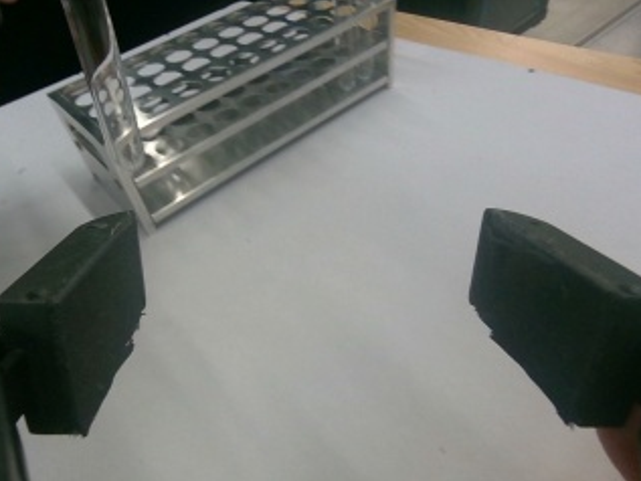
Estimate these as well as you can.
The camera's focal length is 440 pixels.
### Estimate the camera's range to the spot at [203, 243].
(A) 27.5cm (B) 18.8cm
(A) 27.5cm

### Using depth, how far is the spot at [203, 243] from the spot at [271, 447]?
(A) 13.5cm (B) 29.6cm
(A) 13.5cm

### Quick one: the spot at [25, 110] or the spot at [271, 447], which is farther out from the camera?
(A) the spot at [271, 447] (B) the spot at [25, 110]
(B) the spot at [25, 110]

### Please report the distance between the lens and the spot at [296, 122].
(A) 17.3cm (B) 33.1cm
(B) 33.1cm

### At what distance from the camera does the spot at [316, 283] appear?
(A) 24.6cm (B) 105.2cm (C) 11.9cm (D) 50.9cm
(A) 24.6cm

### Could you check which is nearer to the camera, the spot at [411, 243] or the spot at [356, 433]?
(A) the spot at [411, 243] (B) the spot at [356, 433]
(B) the spot at [356, 433]

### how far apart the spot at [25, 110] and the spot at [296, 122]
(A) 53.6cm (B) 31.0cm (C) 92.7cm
(B) 31.0cm

